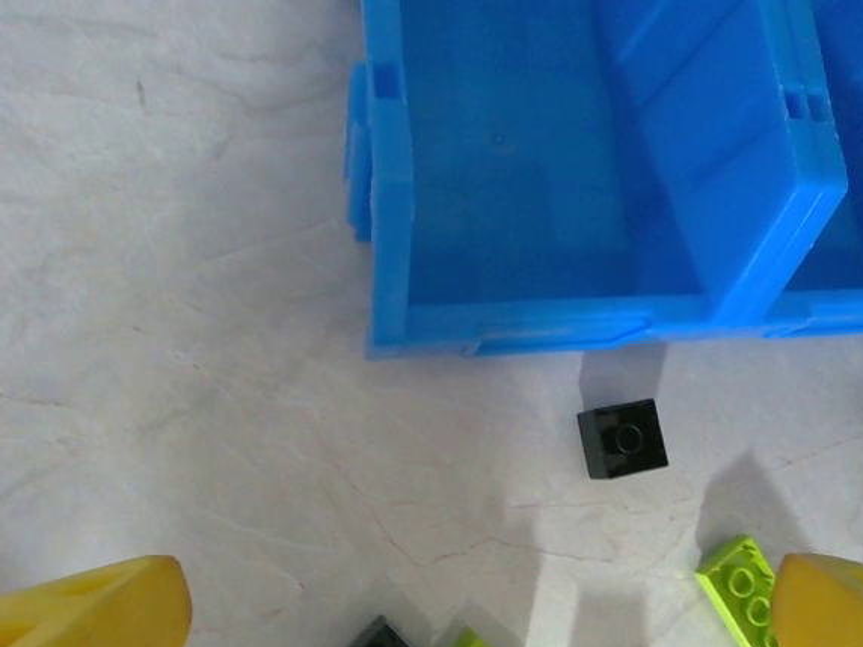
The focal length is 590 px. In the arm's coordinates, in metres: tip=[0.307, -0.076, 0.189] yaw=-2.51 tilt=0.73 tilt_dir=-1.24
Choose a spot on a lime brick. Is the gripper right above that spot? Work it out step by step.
Lime brick: pixel (743, 596)
Spot straight below the gripper: (375, 537)
Error right in the image ~ 0.171 m
Error up in the image ~ -0.031 m
Image right, in the arm's axes = (cos(yaw), sin(yaw)) = (cos(-2.51), sin(-2.51)) = (-0.807, -0.590)
Image up, in the arm's axes = (-sin(yaw), cos(yaw)) = (0.590, -0.807)
Move = error right * image right + error up * image up = 0.171 * (-0.807, -0.590) + (-0.031) * (0.590, -0.807) = (-0.156, -0.076) m
Goal = tip + move = (0.307, -0.076) + (-0.156, -0.076) = (0.151, -0.152) m
Length of the move = sqrt((-0.156)**2 + (-0.076)**2) = 0.174 m
Lined up (within 0.02 m)? 0.174 >= 0.02, so no
